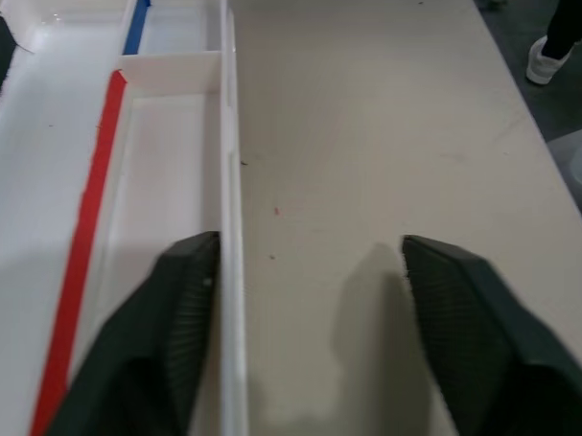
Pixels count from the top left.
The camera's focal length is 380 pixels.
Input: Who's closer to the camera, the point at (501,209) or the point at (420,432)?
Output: point at (420,432)
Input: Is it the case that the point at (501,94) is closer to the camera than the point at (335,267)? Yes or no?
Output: No
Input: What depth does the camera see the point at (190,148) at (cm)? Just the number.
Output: 13.0
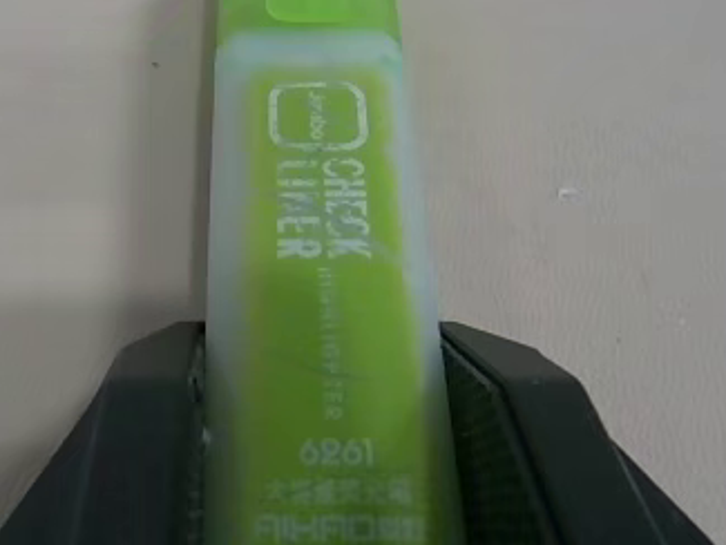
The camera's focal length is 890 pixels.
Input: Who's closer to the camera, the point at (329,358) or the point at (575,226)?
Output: point at (329,358)
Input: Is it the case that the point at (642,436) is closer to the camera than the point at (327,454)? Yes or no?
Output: No
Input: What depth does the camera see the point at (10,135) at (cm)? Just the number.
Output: 12.4
